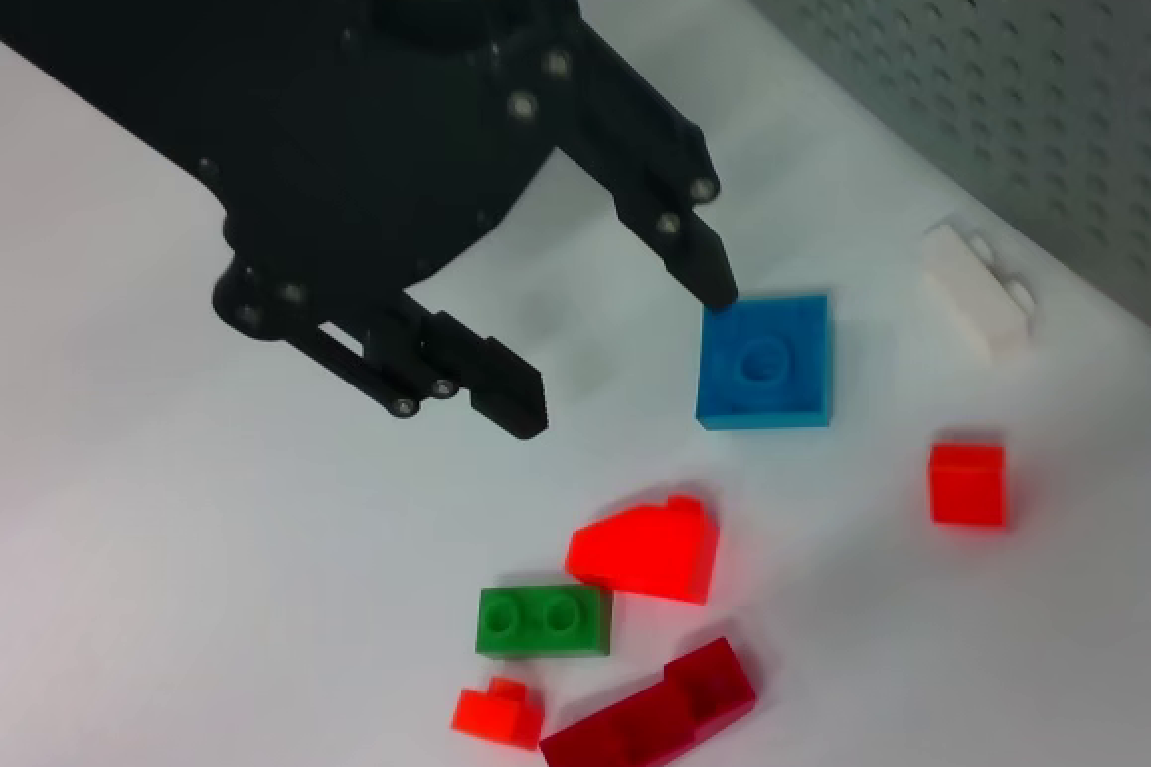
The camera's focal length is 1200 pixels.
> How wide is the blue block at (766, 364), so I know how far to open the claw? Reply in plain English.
Probably around 0.033 metres.
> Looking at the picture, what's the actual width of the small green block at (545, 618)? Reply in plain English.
The small green block at (545, 618): about 0.016 metres.
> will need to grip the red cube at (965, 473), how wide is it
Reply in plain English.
I'd say 0.016 metres.
